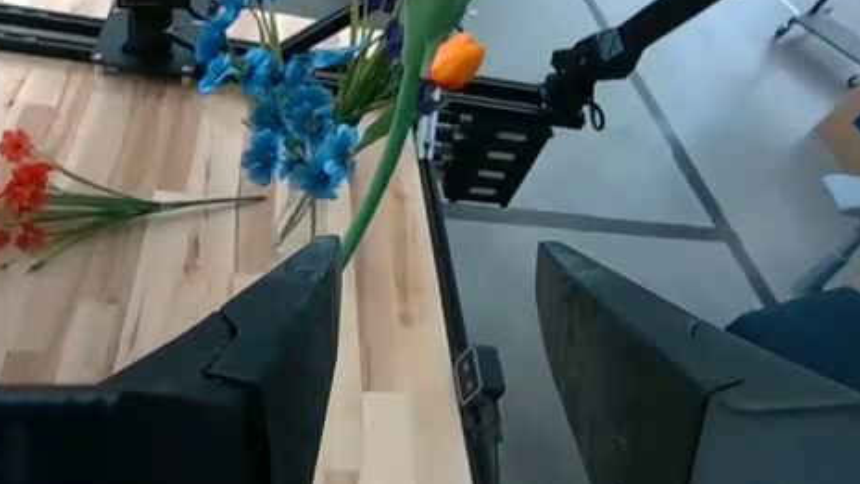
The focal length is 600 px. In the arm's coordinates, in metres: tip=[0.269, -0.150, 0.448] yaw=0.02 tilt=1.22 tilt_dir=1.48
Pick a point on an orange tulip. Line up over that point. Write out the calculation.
Orange tulip: at (460, 52)
Going straight down, the gripper lands: below the picture
Error right in the picture: about 0.075 m
Error up in the picture: about 0.315 m
Picture right, in the arm's axes = (cos(yaw), sin(yaw)) = (cos(0.02), sin(0.02)) = (1.000, 0.020)
Picture up, in the arm's axes = (-sin(yaw), cos(yaw)) = (-0.020, 1.000)
Move = error right * picture right + error up * picture up = 0.075 * (1.000, 0.020) + 0.315 * (-0.020, 1.000) = (0.069, 0.317) m
Goal = tip + move = (0.269, -0.150) + (0.069, 0.317) = (0.338, 0.167) m
Length of the move = sqrt(0.069^2 + 0.317^2) = 0.324 m
Lined up before moving (within 0.02 m)? 0.324 >= 0.02, so no
